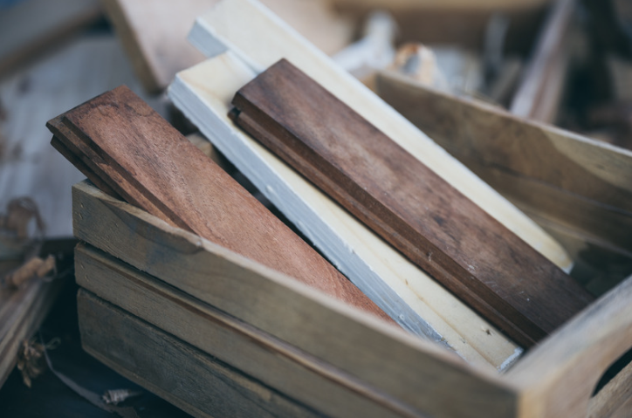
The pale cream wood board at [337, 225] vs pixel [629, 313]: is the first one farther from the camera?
Yep
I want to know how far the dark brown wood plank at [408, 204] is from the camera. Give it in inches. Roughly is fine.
20 inches
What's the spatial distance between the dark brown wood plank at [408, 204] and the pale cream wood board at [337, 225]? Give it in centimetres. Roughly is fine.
5 centimetres
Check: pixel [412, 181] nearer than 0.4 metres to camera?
Nope
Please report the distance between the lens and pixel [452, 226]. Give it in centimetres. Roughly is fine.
52 centimetres
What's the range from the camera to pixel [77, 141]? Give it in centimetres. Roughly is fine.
47 centimetres
